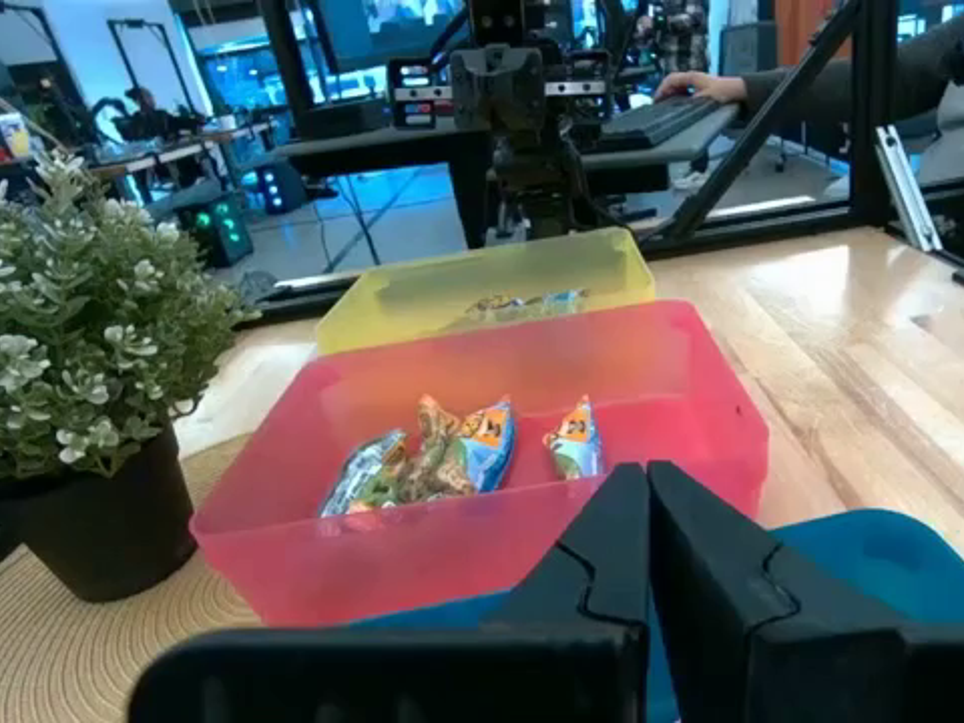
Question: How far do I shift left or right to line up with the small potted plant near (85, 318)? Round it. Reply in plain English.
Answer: Measured sideways from the fingers, the position of the small potted plant near (85, 318) is 23 centimeters to the left.

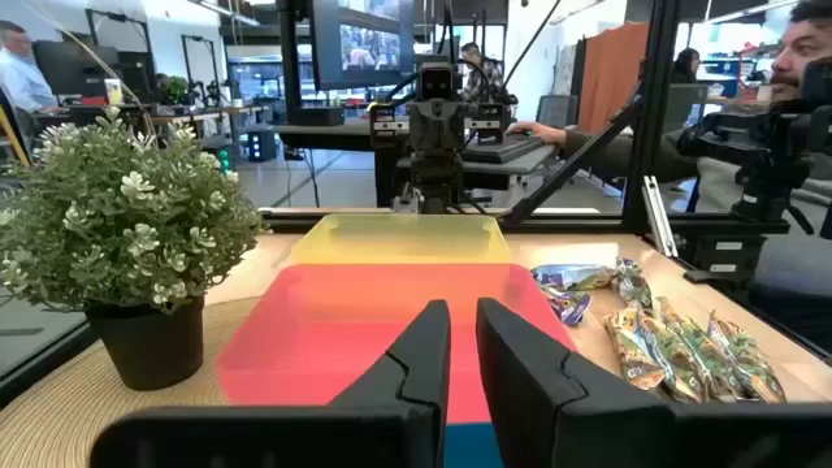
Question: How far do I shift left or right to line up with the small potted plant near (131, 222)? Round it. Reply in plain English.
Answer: Measured sideways from the fingers, the position of the small potted plant near (131, 222) is 21 centimeters to the left.

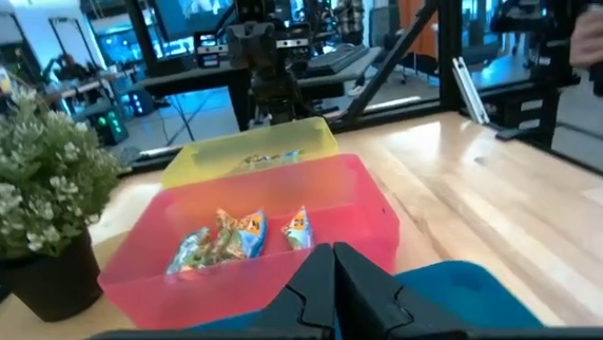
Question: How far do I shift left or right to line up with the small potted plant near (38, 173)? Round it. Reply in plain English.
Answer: Measured sideways from the fingers, the position of the small potted plant near (38, 173) is 24 centimeters to the left.

